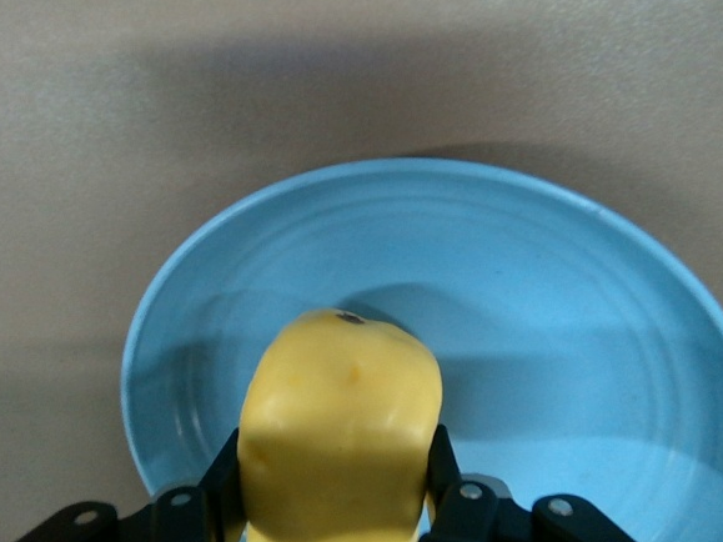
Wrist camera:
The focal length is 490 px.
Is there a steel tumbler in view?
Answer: No
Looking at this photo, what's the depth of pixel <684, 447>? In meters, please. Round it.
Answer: About 0.15 m
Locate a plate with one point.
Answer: <568, 346>
